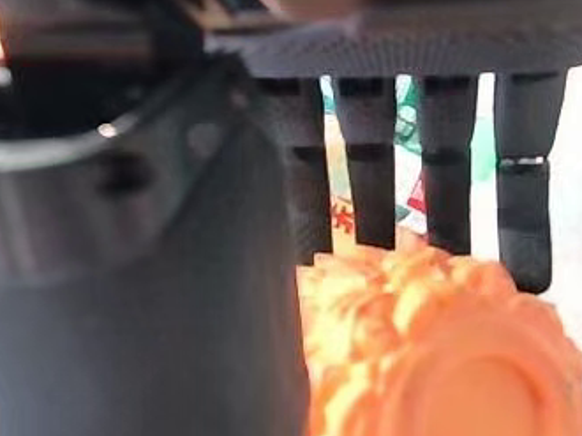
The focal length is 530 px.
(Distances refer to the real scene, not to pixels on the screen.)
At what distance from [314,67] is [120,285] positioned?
0.06 metres

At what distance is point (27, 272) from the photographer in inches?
2.07

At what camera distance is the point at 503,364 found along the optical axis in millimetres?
81

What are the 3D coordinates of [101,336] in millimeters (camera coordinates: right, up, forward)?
(-18, -11, 55)

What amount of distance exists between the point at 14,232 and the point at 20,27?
0.02m

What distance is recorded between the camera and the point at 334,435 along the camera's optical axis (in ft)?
0.27

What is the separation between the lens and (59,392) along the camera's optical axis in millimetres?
56

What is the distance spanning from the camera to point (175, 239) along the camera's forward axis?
5.5 cm

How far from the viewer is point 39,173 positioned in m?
0.05

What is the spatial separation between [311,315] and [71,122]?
0.06 m

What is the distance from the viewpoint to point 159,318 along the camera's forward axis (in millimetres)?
56

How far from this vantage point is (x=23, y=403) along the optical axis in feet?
0.19

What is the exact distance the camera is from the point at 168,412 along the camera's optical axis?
0.191 feet

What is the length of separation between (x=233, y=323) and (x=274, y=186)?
0.052ft

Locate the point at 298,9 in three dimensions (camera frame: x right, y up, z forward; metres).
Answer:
(0.001, 0.022, 0.056)

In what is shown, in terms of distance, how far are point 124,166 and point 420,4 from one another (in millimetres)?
33

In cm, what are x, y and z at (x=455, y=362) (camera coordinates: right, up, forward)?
(2.7, -2.4, 8.4)
